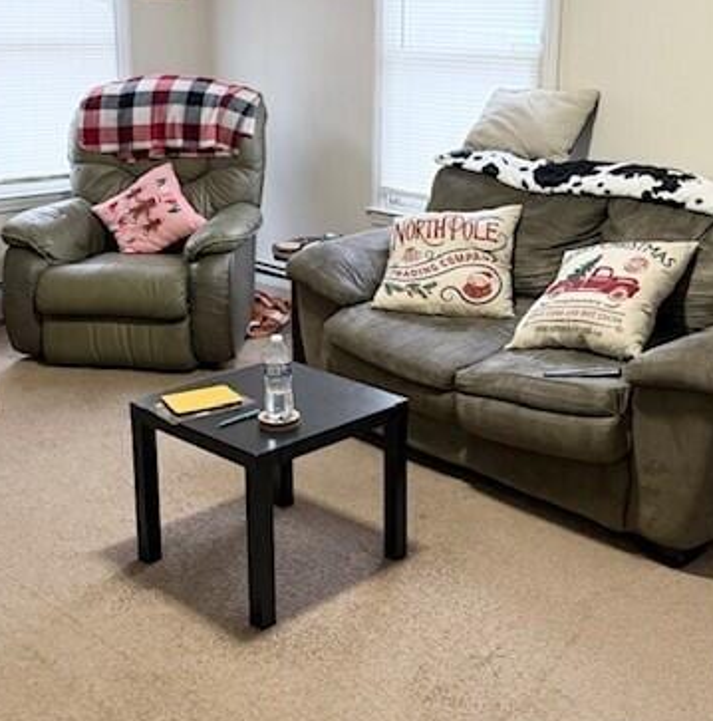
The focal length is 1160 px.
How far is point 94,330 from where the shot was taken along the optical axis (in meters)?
4.37

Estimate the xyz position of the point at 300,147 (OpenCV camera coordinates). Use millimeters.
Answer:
(-256, -981, 5301)

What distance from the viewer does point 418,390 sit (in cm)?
344

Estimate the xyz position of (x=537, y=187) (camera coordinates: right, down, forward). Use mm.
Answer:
(615, -588, 3900)

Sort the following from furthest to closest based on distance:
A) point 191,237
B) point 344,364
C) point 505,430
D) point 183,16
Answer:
point 183,16, point 191,237, point 344,364, point 505,430

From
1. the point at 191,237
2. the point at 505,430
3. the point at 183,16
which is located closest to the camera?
the point at 505,430

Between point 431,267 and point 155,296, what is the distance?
43.2 inches

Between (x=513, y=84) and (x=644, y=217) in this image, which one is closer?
(x=644, y=217)

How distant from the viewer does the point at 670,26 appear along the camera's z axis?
3811 millimetres

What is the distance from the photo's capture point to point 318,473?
3548 millimetres

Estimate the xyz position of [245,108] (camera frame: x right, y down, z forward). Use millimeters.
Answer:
(-471, -1070, 4870)

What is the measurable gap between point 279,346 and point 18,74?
2.73 m

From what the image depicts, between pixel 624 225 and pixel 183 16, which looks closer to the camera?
pixel 624 225

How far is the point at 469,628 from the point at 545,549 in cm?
45

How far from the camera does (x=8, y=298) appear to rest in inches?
174

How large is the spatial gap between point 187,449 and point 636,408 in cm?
149

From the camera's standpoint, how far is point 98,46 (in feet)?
17.3

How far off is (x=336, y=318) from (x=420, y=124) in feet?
4.43

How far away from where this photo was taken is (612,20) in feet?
13.0

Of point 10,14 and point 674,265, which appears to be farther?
point 10,14

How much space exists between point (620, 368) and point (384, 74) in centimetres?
217

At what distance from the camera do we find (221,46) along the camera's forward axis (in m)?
5.58

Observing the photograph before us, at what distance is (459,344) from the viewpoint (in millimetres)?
3452
